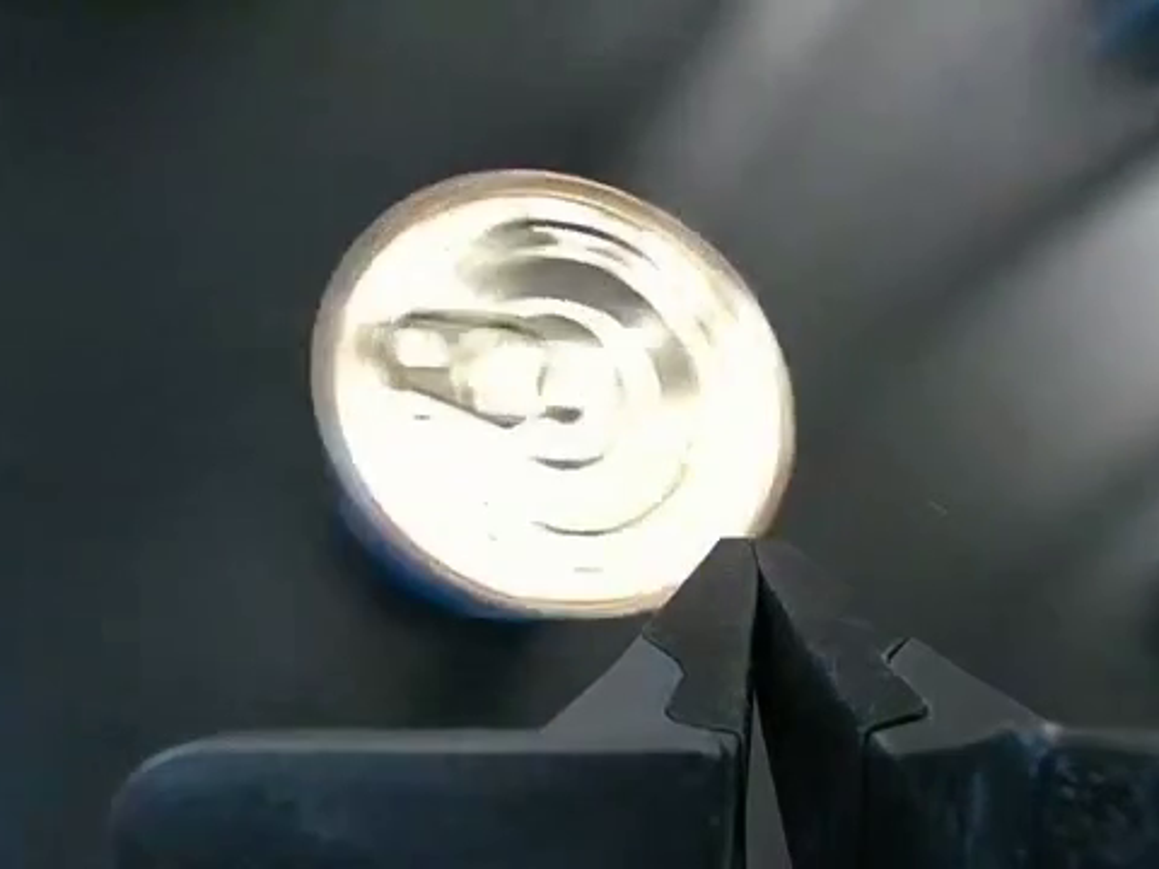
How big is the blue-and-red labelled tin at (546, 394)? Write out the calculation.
Real span: about 7.8 cm
Edges: (315, 394), (790, 394)
Apparent span = 790 - 315 = 475 px
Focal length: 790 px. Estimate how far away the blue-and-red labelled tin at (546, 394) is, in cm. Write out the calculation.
Depth = focal length * real span / apparent span = 790 * 7.8 / 475 = 13.0 cm
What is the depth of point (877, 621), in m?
0.208
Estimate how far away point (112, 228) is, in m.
0.154
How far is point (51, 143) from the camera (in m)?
0.153
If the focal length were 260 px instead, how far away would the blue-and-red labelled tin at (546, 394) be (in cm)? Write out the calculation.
Depth = focal length * real span / apparent span = 260 * 7.8 / 475 = 4.3 cm
